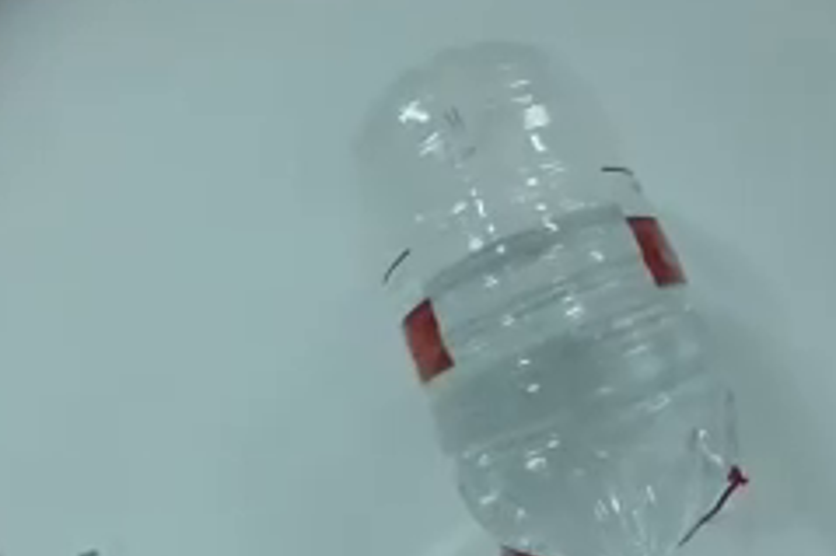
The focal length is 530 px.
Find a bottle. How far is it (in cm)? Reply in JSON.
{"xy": [557, 337], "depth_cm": 34.6}
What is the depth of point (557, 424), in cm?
34.4
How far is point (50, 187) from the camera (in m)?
1.02
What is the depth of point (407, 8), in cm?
74.4
